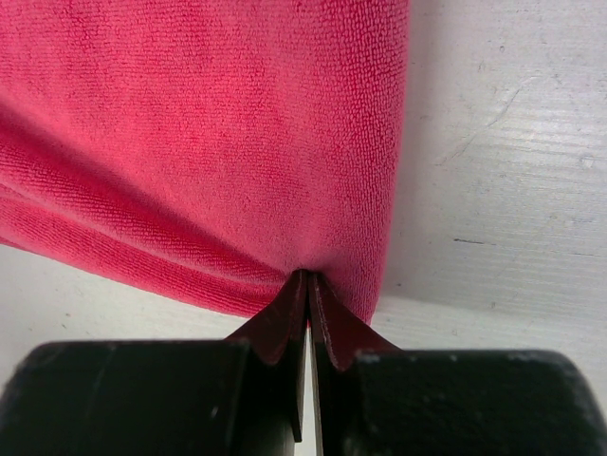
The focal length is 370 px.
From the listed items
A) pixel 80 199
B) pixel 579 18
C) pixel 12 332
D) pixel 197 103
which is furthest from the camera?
pixel 12 332

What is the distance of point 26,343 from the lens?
26.1 centimetres

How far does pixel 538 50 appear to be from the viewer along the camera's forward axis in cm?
9.4

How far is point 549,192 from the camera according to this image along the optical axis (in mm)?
111

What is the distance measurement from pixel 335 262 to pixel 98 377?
10.6 cm

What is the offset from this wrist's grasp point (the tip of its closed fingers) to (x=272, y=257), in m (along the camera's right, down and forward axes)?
(-0.013, -0.009, -0.005)

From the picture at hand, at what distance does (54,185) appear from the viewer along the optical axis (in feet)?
0.47

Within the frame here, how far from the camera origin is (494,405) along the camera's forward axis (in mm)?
31

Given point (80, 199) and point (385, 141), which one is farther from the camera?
point (80, 199)

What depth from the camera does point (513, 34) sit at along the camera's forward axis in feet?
0.31

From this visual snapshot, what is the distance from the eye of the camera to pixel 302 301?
11.0 cm

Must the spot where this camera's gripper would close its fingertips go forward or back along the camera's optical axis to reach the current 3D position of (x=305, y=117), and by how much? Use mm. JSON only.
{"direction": "back", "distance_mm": 39}

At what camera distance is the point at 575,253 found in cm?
11.9

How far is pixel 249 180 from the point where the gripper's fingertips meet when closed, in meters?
0.05

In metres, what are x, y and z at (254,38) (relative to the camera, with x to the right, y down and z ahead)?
(-0.016, -0.054, 0.103)

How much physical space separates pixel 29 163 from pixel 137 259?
0.178ft

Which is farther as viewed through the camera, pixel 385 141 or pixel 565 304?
pixel 565 304

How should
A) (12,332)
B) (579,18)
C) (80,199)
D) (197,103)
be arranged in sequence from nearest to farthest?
(579,18), (197,103), (80,199), (12,332)

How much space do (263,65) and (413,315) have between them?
10.8 centimetres

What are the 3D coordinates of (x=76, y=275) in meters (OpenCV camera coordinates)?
(-0.127, 0.022, 0.200)

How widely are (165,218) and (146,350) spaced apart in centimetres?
12.2

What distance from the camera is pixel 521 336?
142 millimetres

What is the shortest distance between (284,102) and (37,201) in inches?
4.62

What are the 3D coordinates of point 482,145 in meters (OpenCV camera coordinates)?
(0.050, -0.026, 0.109)

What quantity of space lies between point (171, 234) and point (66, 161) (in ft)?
0.16

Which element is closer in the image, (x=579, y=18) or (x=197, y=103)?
(x=579, y=18)

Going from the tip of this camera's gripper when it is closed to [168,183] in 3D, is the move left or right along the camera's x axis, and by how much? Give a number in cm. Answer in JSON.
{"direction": "left", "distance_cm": 5.2}
